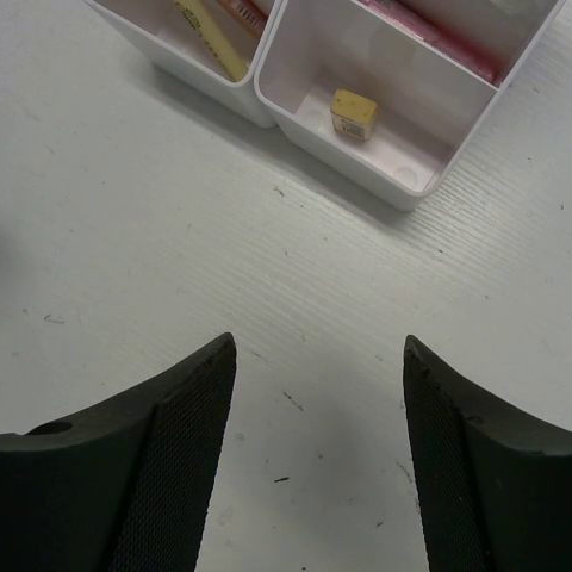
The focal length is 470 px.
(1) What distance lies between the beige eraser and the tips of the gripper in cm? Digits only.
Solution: 13.8
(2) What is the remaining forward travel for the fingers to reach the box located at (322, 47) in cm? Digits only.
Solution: 16.2
